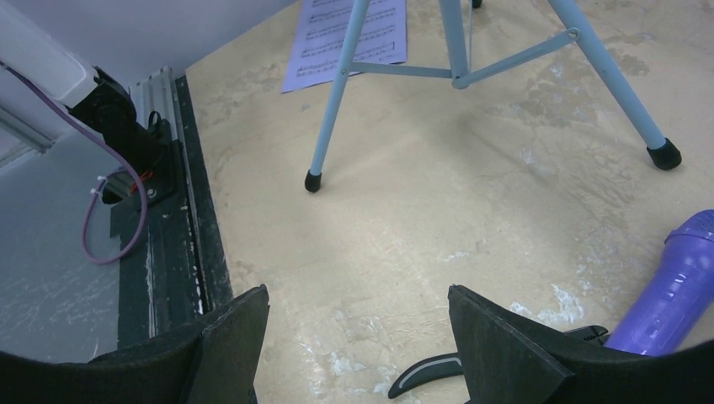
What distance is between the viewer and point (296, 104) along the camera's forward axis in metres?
0.57

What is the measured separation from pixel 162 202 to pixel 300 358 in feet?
1.13

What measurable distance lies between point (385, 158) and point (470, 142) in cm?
10.2

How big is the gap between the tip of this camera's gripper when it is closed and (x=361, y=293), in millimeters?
226

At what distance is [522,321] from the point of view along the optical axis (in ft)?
0.32

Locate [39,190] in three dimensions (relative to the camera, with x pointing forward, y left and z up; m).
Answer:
(0.680, 0.611, 0.030)

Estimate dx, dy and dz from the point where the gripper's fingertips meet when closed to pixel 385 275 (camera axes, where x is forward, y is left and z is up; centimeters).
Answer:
(22.2, -2.4, -3.4)

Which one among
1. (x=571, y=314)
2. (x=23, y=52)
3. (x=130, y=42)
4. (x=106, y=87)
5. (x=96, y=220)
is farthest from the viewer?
(x=130, y=42)

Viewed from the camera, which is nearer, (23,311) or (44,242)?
(23,311)

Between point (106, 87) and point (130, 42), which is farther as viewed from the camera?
point (130, 42)

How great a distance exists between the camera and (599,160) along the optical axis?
35.7 cm

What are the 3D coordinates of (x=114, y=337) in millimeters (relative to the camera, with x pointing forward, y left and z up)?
(430, 296, -157)

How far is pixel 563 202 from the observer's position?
0.35m

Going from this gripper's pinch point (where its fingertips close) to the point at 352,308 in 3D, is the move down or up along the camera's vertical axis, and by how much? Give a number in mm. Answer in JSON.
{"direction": "down", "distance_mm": 65}

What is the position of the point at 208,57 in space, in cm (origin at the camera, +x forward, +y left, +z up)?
(76.3, 32.6, 31.3)

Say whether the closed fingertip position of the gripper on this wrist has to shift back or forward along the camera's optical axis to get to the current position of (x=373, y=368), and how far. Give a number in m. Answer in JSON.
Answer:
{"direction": "forward", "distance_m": 0.178}

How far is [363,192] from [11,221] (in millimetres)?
672

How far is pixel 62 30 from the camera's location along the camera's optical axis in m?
0.67

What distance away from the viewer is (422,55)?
1.751ft

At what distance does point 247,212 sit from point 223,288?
0.338ft

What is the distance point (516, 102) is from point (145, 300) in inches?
20.05

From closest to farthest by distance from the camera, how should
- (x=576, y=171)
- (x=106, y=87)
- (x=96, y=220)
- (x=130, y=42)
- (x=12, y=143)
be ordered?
(x=576, y=171), (x=106, y=87), (x=96, y=220), (x=130, y=42), (x=12, y=143)

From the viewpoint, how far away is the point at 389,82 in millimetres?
525

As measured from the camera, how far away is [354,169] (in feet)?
1.51

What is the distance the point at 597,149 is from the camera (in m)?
0.36

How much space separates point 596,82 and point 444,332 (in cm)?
32.7

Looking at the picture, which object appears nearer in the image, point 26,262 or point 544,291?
point 544,291
